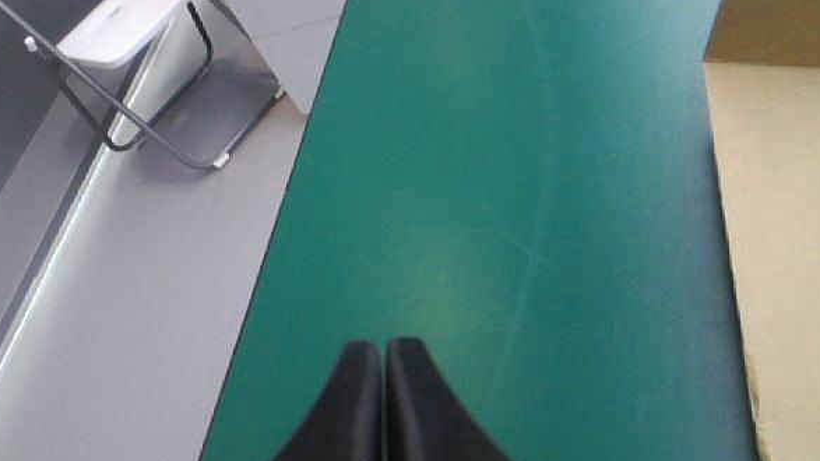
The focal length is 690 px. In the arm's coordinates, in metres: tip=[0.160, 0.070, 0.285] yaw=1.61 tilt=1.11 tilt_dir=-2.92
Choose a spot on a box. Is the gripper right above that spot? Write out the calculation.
Box: pixel (780, 217)
Going straight down, the gripper lands: below the image
Error right in the image ≈ 0.127 m
Error up in the image ≈ 0.154 m
Image right, in the arm's axes = (cos(yaw), sin(yaw)) = (cos(1.61), sin(1.61)) = (-0.039, 0.999)
Image up, in the arm's axes = (-sin(yaw), cos(yaw)) = (-0.999, -0.039)
Move = error right · image right + error up · image up = 0.127 · (-0.039, 0.999) + 0.154 · (-0.999, -0.039) = (-0.159, 0.121) m
Goal = tip + move = (0.160, 0.070) + (-0.159, 0.121) = (0.001, 0.191) m
Length of the move = √((-0.159)² + 0.121²) = 0.200 m
Lined up (within 0.02 m)? 0.200 ≥ 0.02, so no
